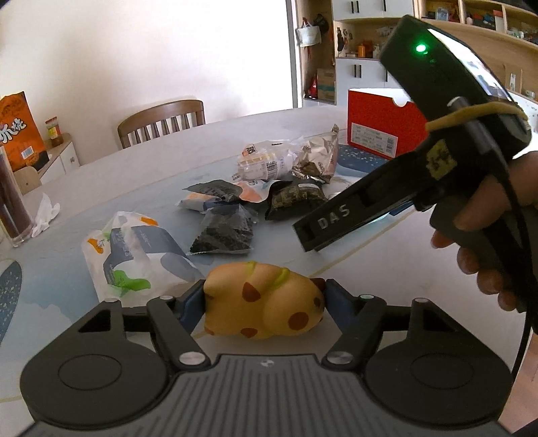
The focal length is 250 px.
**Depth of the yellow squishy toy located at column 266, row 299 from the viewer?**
12.0 centimeters

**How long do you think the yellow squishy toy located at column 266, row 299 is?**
6.1 centimeters

